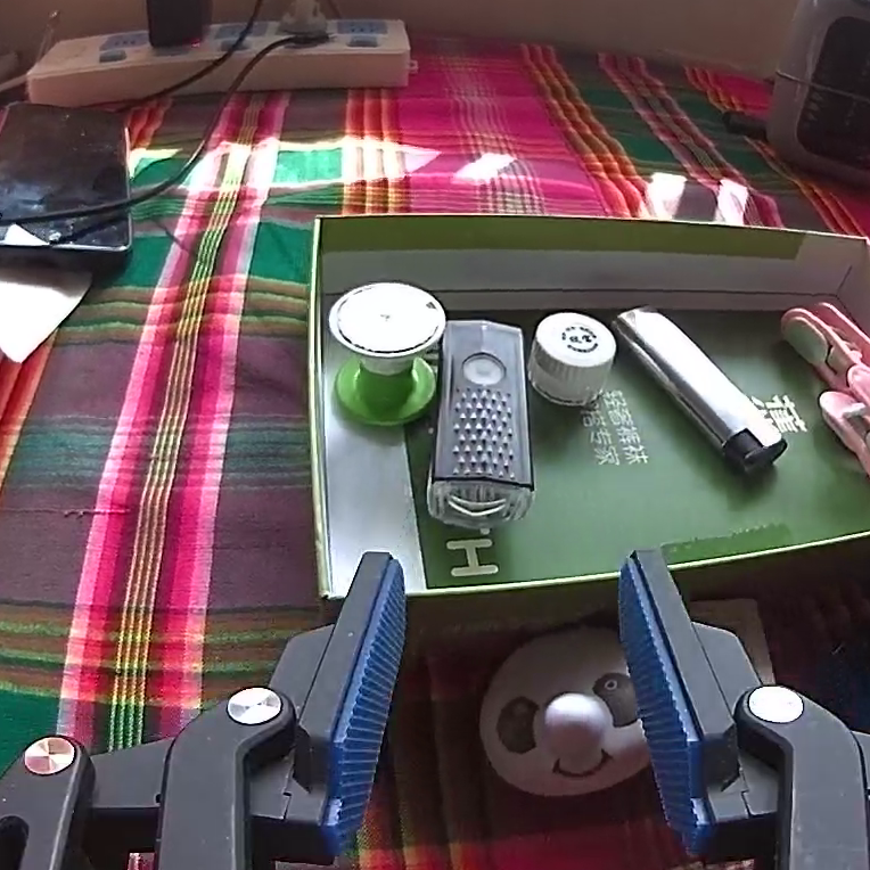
Q: To fix the centring error on the small white cap near 574,349, should the camera be rotated left or right?
A: right
Q: To shift a zoomed-in viewing window from the spool near 384,328 over to the small white cap near 574,349, would the window move left or right?
A: right
